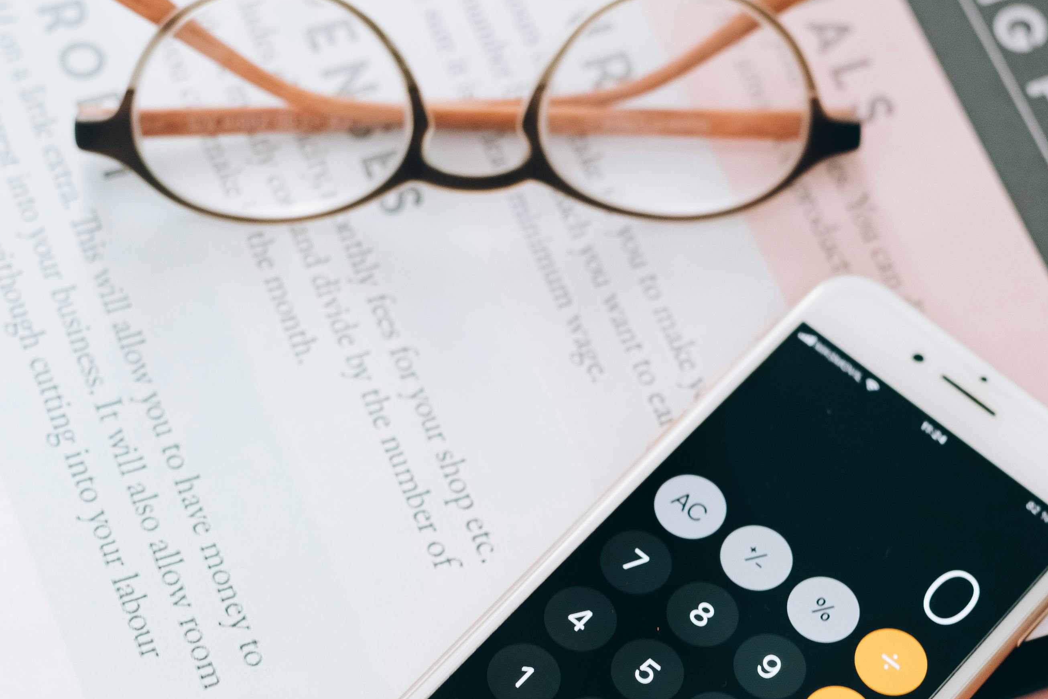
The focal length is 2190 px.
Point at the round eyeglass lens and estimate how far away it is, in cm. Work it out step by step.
Location: (271, 105)
Edge pixels: (134, 98), (411, 110)
Size in the image = √((411 - 134)² + (110 - 98)²) = 277 px
Physical size ≈ 5.1 cm
Depth = focal length × physical size / size in the image = 2190 × 5.1 / 277 = 40.3 cm
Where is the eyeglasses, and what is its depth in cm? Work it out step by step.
Location: (372, 117)
Edge pixels: (83, 110), (857, 125)
Size in the image = √((857 - 83)² + (125 - 110)²) = 774 px
Physical size ≈ 14.4 cm
Depth = focal length × physical size / size in the image = 2190 × 14.4 / 774 = 40.7 cm
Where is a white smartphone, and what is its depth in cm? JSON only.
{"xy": [722, 663], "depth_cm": 36.6}
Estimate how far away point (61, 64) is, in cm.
40.0
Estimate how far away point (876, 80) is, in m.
0.415
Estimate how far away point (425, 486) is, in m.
0.378
